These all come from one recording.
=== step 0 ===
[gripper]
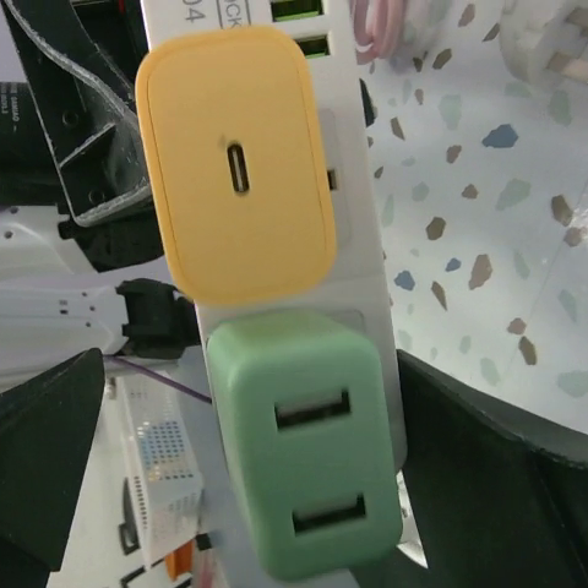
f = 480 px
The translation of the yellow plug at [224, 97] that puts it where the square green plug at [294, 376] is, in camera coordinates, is 1.2 centimeters to the right, 4.9 centimeters down and 0.2 centimeters back.
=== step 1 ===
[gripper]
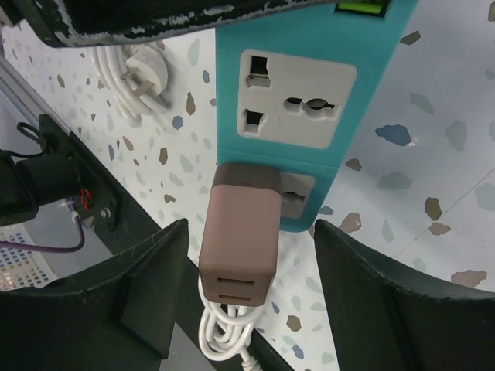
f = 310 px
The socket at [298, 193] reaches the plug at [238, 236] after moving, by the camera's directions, 2.3 centimeters to the left, 1.3 centimeters down and 2.6 centimeters back.
